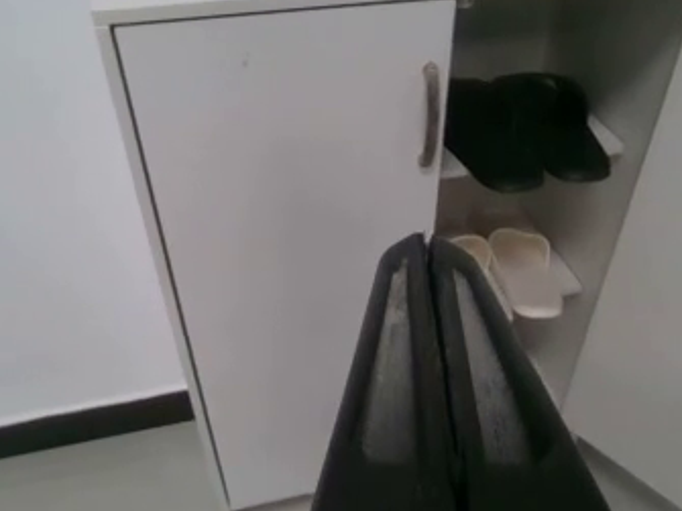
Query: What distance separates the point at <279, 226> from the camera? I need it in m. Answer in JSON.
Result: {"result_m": 0.581}
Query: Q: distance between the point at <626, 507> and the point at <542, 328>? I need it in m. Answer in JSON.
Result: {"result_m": 0.314}
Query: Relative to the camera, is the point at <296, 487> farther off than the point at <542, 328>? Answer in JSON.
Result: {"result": false}
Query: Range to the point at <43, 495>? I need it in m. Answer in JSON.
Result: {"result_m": 1.025}
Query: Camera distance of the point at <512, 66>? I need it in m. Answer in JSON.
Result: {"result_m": 0.872}
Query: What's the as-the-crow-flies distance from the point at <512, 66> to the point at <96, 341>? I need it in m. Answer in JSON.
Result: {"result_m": 0.699}
